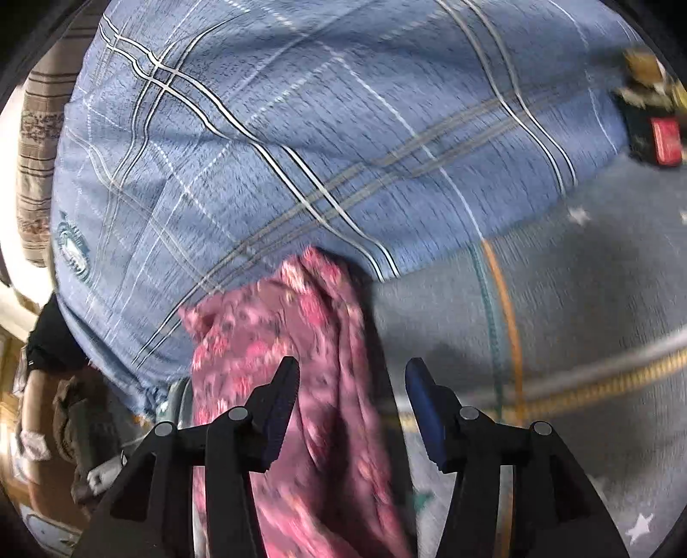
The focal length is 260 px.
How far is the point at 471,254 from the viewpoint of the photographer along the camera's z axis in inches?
5.58

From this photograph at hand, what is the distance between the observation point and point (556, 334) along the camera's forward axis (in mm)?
84

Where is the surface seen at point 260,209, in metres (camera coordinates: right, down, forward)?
(-0.061, -0.059, 0.176)

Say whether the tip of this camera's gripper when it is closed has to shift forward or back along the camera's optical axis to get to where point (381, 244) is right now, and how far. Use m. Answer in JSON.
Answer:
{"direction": "forward", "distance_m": 0.051}

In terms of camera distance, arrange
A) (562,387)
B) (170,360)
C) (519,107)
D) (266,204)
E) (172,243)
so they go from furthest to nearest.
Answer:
(170,360) → (172,243) → (266,204) → (519,107) → (562,387)

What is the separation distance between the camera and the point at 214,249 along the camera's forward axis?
21.2cm

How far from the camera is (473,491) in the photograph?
44mm

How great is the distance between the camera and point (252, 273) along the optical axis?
22.6 cm

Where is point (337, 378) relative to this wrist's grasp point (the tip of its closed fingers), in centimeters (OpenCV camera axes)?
(-0.6, 1.1, 1.3)

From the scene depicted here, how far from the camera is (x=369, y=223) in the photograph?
170 millimetres

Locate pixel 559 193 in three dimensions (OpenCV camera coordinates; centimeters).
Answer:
(12.6, -5.9, 11.0)

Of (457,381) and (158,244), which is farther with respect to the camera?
(158,244)

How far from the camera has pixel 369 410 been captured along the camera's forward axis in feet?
0.41

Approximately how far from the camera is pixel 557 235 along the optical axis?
103 mm

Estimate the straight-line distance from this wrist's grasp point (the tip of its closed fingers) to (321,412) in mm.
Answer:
30

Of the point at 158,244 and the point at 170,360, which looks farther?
the point at 170,360

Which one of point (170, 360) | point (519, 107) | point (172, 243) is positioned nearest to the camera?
point (519, 107)

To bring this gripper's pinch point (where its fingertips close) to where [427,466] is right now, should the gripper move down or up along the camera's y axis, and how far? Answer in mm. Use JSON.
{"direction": "down", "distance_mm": 38}

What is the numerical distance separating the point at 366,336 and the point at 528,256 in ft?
0.34

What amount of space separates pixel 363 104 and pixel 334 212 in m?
0.07

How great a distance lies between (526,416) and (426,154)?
0.453 ft

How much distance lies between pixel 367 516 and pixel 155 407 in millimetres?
627

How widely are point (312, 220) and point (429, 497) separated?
17.4 centimetres

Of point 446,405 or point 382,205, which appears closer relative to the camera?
point 446,405

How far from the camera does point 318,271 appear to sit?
0.18 meters

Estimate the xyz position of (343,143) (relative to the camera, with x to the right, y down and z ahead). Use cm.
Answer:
(-0.2, -8.5, 13.4)

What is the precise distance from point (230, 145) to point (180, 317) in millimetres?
245
